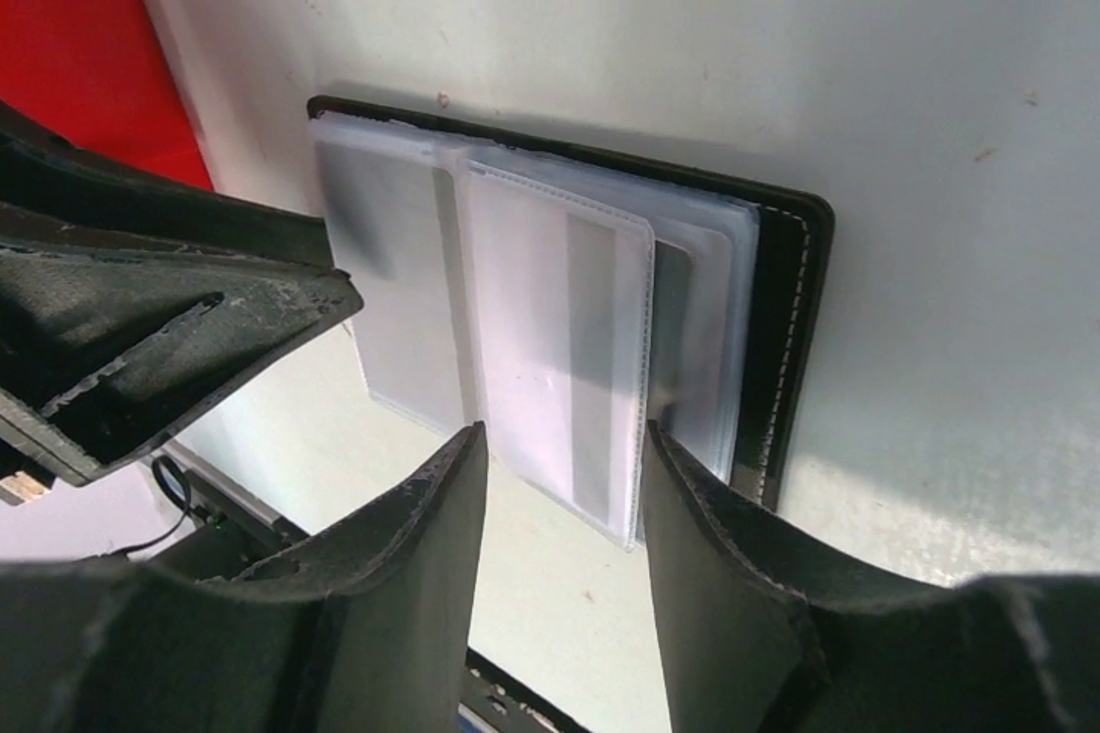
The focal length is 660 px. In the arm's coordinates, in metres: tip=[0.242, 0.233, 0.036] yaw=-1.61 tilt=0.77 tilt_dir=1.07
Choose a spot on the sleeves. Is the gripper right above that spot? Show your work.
Sleeves: pixel (590, 351)
Going straight down, the gripper lands at: (602, 412)
Error right in the image: about -0.004 m
Error up in the image: about 0.015 m
Image right, in the arm's axes = (cos(yaw), sin(yaw)) = (cos(-1.61), sin(-1.61)) = (-0.039, -0.999)
Image up, in the arm's axes = (-sin(yaw), cos(yaw)) = (0.999, -0.039)
Move = error right * image right + error up * image up = -0.004 * (-0.039, -0.999) + 0.015 * (0.999, -0.039) = (0.015, 0.003) m
New position = tip + move = (0.242, 0.233) + (0.015, 0.003) = (0.257, 0.236) m
Distance to move = sqrt(0.015^2 + 0.003^2) = 0.015 m
Lined up (within 0.02 m)? 0.015 < 0.02, so yes
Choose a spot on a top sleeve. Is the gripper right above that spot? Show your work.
Top sleeve: pixel (558, 327)
Going straight down, the gripper lands at: (602, 412)
Error right in the image: about -0.014 m
Error up in the image: about 0.018 m
Image right, in the arm's axes = (cos(yaw), sin(yaw)) = (cos(-1.61), sin(-1.61)) = (-0.039, -0.999)
Image up, in the arm's axes = (-sin(yaw), cos(yaw)) = (0.999, -0.039)
Move = error right * image right + error up * image up = -0.014 * (-0.039, -0.999) + 0.018 * (0.999, -0.039) = (0.019, 0.013) m
New position = tip + move = (0.242, 0.233) + (0.019, 0.013) = (0.261, 0.246) m
Distance to move = sqrt(0.019^2 + 0.013^2) = 0.023 m
Lined up (within 0.02 m)? 0.023 >= 0.02, so no
